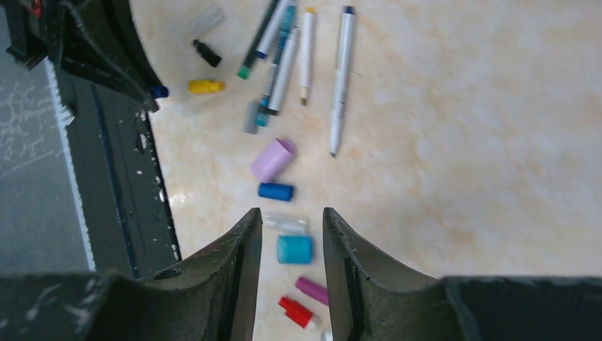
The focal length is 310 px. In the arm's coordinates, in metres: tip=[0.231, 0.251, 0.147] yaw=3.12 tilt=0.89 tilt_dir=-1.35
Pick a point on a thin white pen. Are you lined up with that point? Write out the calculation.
Thin white pen: pixel (348, 20)
Where the gripper would land if it went straight down: (336, 192)
Gap right in the image ~ 0.010 m
Gap up in the image ~ 0.153 m
Image right, in the arm's axes = (cos(yaw), sin(yaw)) = (cos(3.12), sin(3.12)) = (-1.000, 0.022)
Image up, in the arm's axes = (-sin(yaw), cos(yaw)) = (-0.022, -1.000)
Move = gap right * image right + gap up * image up = 0.010 * (-1.000, 0.022) + 0.153 * (-0.022, -1.000) = (-0.013, -0.153) m
Goal = tip + move = (0.231, 0.251) + (-0.013, -0.153) = (0.218, 0.098) m
Length of the move = sqrt((-0.013)**2 + (-0.153)**2) = 0.154 m
Lined up (within 0.02 m)? 0.154 >= 0.02, so no
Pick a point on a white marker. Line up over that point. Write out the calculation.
White marker: pixel (279, 92)
Where the gripper would land if it went straight down: (336, 192)
Gap right in the image ~ -0.054 m
Gap up in the image ~ 0.093 m
Image right, in the arm's axes = (cos(yaw), sin(yaw)) = (cos(3.12), sin(3.12)) = (-1.000, 0.022)
Image up, in the arm's axes = (-sin(yaw), cos(yaw)) = (-0.022, -1.000)
Move = gap right * image right + gap up * image up = -0.054 * (-1.000, 0.022) + 0.093 * (-0.022, -1.000) = (0.052, -0.094) m
Goal = tip + move = (0.231, 0.251) + (0.052, -0.094) = (0.283, 0.157) m
Length of the move = sqrt(0.052**2 + (-0.094)**2) = 0.107 m
Lined up to begin with (within 0.02 m)? 0.107 >= 0.02, so no
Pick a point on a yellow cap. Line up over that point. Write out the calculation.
Yellow cap: pixel (201, 87)
Where the gripper would land if it went straight down: (336, 192)
Gap right in the image ~ -0.136 m
Gap up in the image ~ 0.103 m
Image right, in the arm's axes = (cos(yaw), sin(yaw)) = (cos(3.12), sin(3.12)) = (-1.000, 0.022)
Image up, in the arm's axes = (-sin(yaw), cos(yaw)) = (-0.022, -1.000)
Move = gap right * image right + gap up * image up = -0.136 * (-1.000, 0.022) + 0.103 * (-0.022, -1.000) = (0.134, -0.106) m
Goal = tip + move = (0.231, 0.251) + (0.134, -0.106) = (0.365, 0.145) m
Length of the move = sqrt(0.134**2 + (-0.106)**2) = 0.171 m
Lined up to begin with (within 0.02 m)? 0.171 >= 0.02, so no
